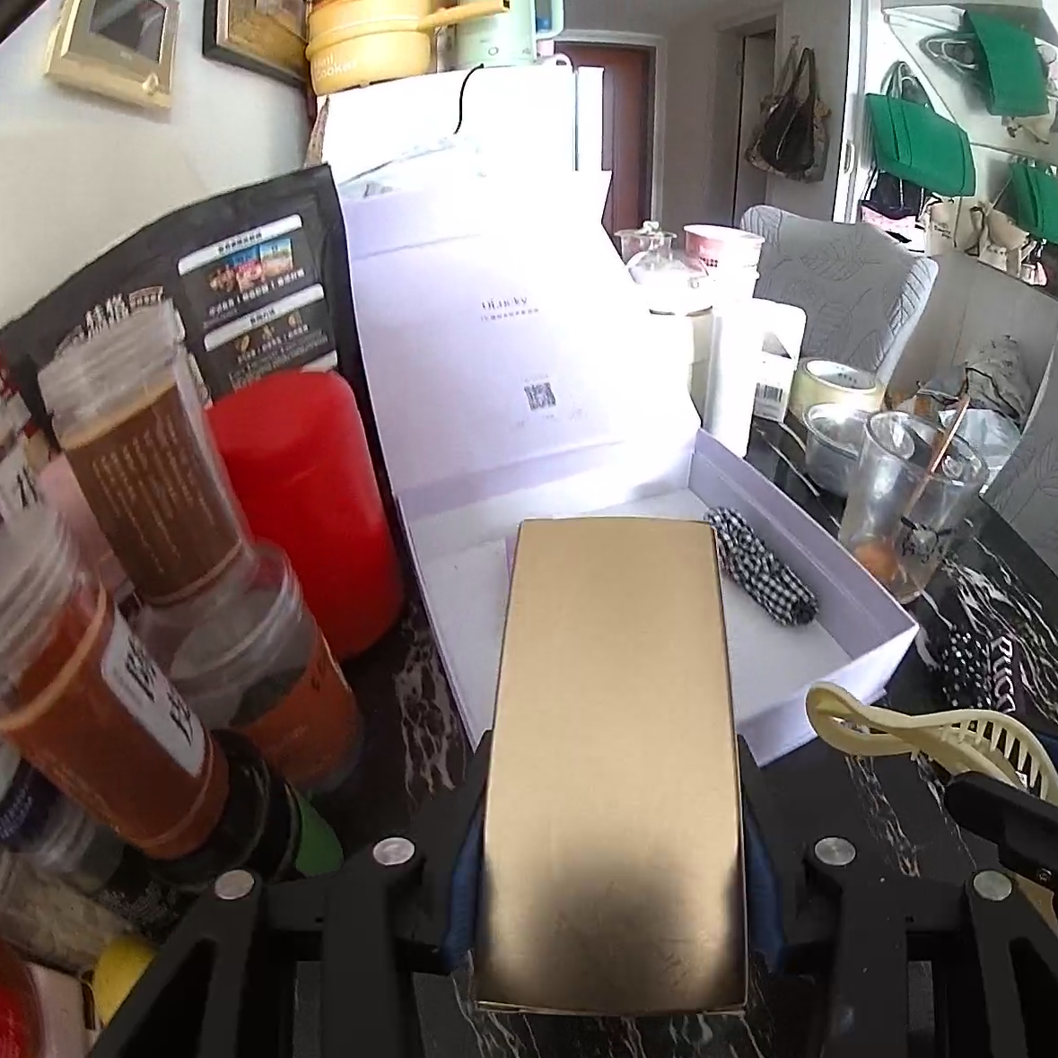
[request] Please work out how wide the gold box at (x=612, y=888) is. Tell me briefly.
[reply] Side to side, the width of the gold box at (x=612, y=888) is about 4.4 centimeters.
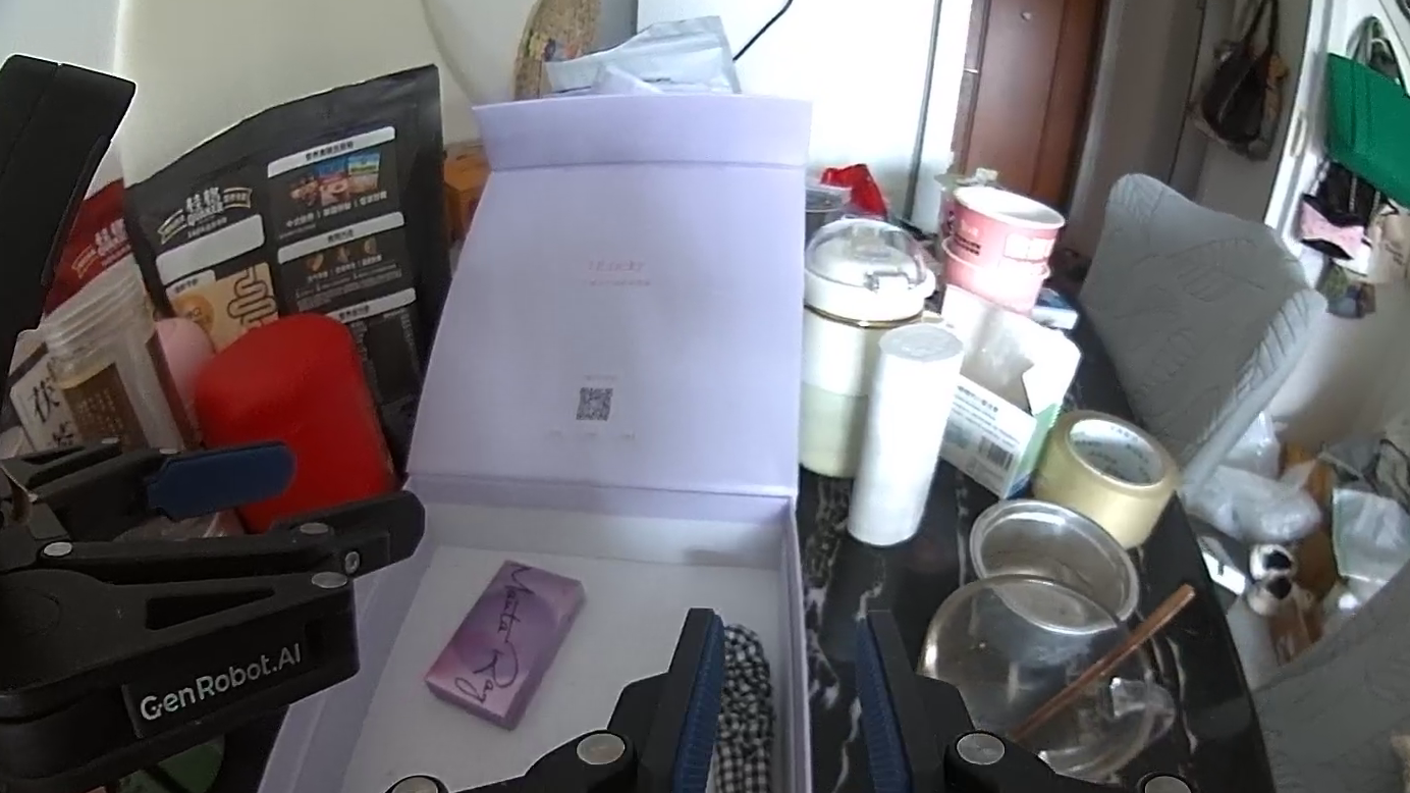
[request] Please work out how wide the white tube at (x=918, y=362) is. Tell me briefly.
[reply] Side to side, the width of the white tube at (x=918, y=362) is about 4.4 centimeters.
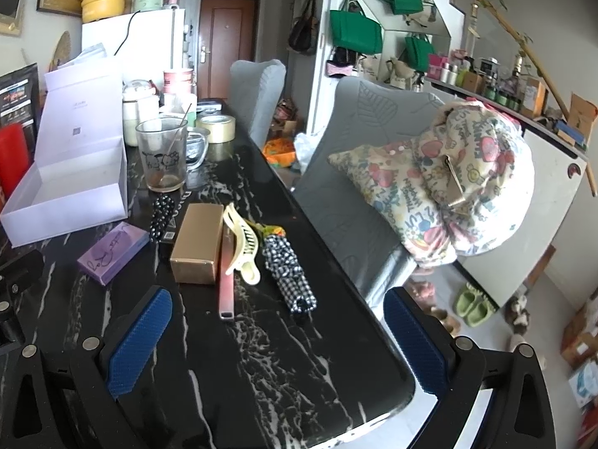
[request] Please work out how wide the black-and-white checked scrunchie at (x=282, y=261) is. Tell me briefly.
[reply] Side to side, the width of the black-and-white checked scrunchie at (x=282, y=261) is about 2.9 centimeters.
